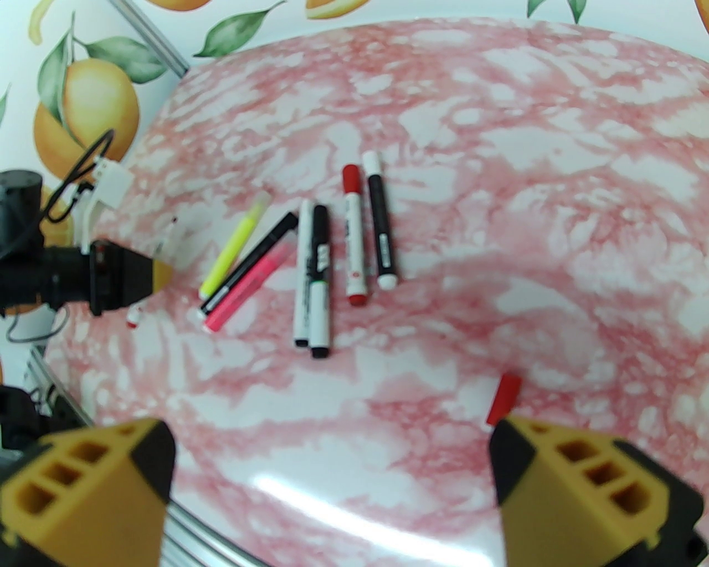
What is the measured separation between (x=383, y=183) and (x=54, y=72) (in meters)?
0.70

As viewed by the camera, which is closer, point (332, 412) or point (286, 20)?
point (332, 412)

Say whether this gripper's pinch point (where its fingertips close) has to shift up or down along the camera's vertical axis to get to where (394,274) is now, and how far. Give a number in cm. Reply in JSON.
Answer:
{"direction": "up", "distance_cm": 4.3}

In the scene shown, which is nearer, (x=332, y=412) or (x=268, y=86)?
(x=332, y=412)

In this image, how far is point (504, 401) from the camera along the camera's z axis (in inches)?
8.63

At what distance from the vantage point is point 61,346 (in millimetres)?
489

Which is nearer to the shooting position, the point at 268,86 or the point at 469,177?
the point at 469,177

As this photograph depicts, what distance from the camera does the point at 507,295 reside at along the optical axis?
0.26m

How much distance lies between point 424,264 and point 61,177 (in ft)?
2.32

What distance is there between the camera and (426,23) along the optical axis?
44.2 cm

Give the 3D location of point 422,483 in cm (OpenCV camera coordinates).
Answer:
(6.5, 15.8, 22.8)

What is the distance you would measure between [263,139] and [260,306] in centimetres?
23.1

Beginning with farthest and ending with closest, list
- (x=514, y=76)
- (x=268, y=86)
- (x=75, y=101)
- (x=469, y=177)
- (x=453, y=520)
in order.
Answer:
1. (x=75, y=101)
2. (x=268, y=86)
3. (x=514, y=76)
4. (x=469, y=177)
5. (x=453, y=520)

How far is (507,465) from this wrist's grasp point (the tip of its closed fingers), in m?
0.05

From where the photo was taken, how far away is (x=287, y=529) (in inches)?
9.72

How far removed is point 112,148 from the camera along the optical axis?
66.5cm

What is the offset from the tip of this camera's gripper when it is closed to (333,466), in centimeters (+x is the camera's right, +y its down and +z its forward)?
(-0.2, 10.8, 16.9)

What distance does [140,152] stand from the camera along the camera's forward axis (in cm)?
61.9

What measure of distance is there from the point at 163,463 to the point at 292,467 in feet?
0.71

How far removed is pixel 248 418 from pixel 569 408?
266 mm

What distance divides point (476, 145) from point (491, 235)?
0.330 ft

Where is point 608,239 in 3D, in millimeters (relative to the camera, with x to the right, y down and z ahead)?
(227, -23, 237)

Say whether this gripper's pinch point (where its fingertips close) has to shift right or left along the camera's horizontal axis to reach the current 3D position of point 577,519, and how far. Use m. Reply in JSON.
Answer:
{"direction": "right", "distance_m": 0.046}

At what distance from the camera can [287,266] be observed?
355mm

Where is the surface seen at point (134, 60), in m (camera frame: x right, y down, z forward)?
(-0.454, -0.472, 0.643)

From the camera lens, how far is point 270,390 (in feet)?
1.01

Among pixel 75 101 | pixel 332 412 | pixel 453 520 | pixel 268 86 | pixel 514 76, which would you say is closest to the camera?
pixel 453 520
